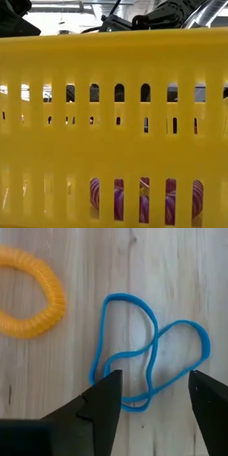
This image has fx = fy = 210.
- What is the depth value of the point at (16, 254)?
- 5.0 inches, roughly.
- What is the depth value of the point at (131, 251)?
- 5.3 inches, roughly.
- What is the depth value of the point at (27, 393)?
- 4.8 inches, roughly.
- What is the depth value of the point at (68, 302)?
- 5.1 inches, roughly.
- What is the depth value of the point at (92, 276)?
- 5.2 inches, roughly.
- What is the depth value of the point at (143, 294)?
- 5.2 inches, roughly.
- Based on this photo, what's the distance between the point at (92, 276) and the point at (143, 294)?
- Just about 1.3 inches.
